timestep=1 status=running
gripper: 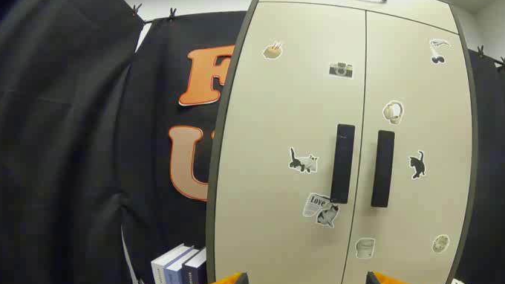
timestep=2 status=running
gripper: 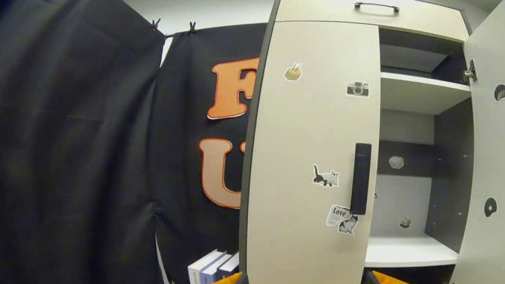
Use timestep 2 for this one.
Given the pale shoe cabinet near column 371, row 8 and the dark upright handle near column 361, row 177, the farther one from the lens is the pale shoe cabinet.
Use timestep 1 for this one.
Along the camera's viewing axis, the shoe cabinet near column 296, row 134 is 16.5 inches out.
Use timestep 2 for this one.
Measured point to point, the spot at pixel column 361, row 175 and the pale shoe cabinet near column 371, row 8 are 18.6 inches apart.
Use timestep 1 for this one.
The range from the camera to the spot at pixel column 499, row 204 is 22.7 inches.
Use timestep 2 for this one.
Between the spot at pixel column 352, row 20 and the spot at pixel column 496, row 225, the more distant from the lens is the spot at pixel column 352, row 20.
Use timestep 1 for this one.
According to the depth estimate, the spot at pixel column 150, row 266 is 35.6 inches from the camera.
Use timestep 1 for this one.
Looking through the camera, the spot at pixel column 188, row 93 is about 38.0 inches away.
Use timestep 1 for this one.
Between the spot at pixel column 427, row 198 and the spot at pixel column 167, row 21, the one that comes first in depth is the spot at pixel column 427, row 198.
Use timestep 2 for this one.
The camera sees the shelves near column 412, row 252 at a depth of 16.9 inches.
